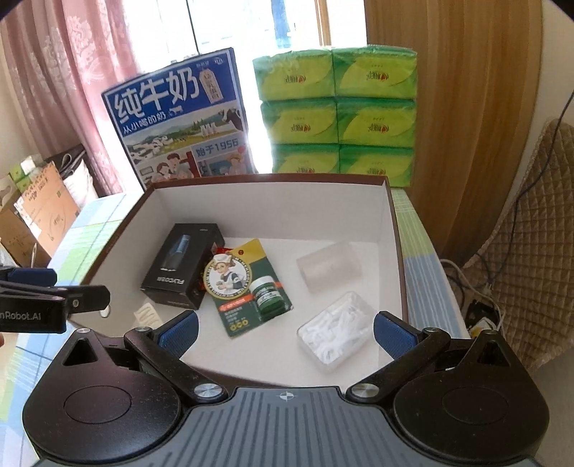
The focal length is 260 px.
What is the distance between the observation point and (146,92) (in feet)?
1.070

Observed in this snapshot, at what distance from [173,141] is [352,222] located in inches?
12.57

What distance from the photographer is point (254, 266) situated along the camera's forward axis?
1.170 feet

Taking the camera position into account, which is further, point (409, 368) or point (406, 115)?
point (406, 115)

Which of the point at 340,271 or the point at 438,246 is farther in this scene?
the point at 438,246

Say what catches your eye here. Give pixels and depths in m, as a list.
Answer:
- brown box (396, 230): 0.246 m

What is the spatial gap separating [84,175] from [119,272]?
133.8 centimetres

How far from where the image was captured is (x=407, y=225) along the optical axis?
399mm

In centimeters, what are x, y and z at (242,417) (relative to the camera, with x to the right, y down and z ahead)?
(-0.9, 3.6, 4.8)

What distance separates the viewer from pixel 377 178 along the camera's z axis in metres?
0.300

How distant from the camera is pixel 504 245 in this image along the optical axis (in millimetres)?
571

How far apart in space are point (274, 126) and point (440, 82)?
1.189 feet

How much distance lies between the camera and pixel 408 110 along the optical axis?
35.1 cm

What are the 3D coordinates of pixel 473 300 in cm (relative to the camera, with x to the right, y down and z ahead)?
(50.8, 14.1, 59.1)

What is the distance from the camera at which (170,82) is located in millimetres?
328

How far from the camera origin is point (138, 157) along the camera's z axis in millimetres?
400

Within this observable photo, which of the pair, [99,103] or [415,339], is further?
[99,103]

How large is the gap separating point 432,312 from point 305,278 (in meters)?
0.170
